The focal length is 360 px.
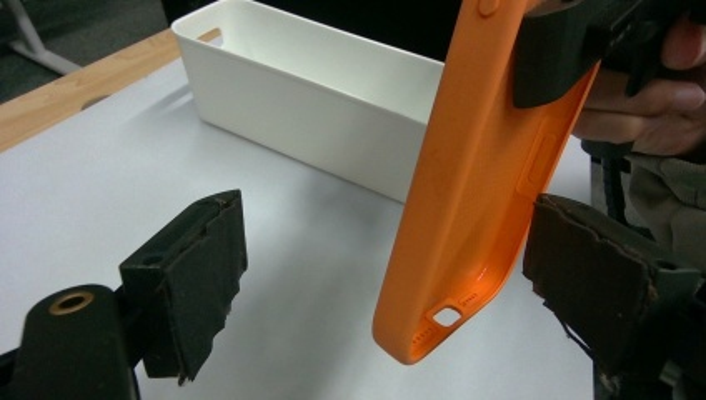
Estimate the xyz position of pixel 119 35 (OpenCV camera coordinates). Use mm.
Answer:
(-1113, -783, 1705)

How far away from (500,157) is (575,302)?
0.045m

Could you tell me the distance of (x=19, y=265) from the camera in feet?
0.815

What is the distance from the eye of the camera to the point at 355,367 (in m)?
0.234

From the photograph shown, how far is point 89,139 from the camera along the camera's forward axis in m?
0.336

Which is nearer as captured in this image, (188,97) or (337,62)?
(337,62)

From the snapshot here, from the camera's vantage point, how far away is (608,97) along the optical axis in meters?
0.156

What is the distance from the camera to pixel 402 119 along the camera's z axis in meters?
0.263

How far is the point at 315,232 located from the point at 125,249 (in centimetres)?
14.2

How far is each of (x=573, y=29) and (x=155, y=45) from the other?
55.5 cm

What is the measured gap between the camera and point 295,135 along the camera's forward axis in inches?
12.74

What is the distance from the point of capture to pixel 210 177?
324 mm

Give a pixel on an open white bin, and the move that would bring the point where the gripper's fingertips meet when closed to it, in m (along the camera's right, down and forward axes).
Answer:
[318,109], offset (-0.037, -0.081, 0.177)

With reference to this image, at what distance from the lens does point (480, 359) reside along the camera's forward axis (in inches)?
9.80

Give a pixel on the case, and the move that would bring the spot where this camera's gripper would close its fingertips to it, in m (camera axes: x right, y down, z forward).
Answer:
(485, 185), offset (0.030, -0.012, -0.004)

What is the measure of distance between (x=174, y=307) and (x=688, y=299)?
3.58 inches

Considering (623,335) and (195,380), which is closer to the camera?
(623,335)

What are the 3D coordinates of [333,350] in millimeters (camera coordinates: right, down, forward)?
(-13, 99, 238)

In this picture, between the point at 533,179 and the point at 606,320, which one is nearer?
the point at 606,320
